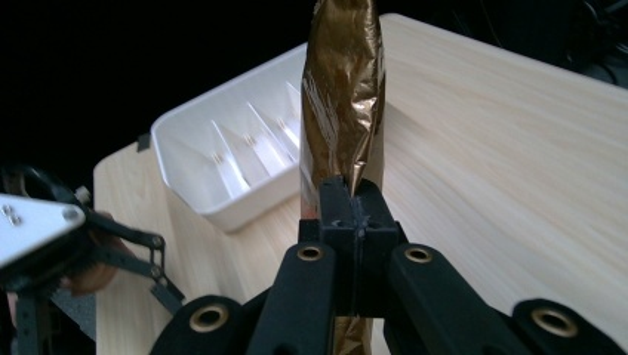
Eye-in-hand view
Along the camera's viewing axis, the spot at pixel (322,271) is 64 millimeters out.
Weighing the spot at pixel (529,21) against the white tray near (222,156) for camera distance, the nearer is the white tray near (222,156).
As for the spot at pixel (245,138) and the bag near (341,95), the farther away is the spot at pixel (245,138).
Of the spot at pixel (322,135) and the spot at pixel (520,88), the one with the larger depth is the spot at pixel (520,88).
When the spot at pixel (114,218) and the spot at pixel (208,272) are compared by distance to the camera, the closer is the spot at pixel (208,272).
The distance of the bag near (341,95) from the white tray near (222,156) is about 357 millimeters.
